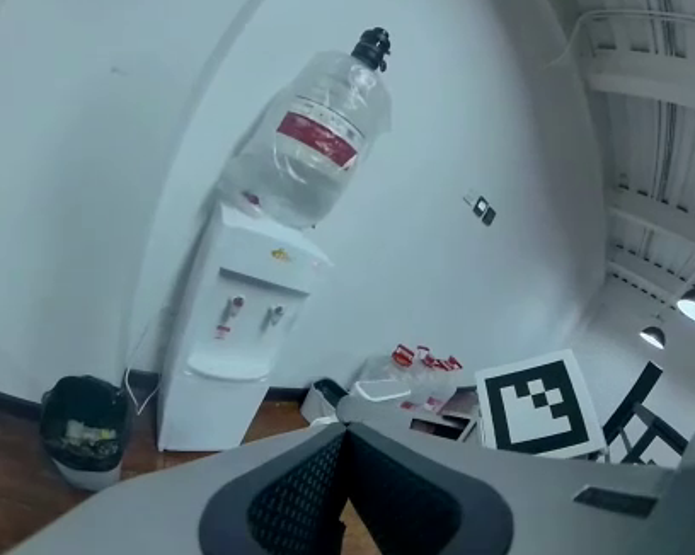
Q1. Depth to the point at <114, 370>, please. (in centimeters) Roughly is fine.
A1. 55 cm

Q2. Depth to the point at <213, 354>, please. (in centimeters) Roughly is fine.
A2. 65 cm

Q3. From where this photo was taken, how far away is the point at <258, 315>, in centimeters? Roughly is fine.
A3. 67 cm

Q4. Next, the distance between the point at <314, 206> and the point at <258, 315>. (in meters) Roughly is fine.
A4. 0.33 m

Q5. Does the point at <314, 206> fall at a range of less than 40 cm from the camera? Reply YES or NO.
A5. NO

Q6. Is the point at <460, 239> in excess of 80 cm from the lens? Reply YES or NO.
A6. YES

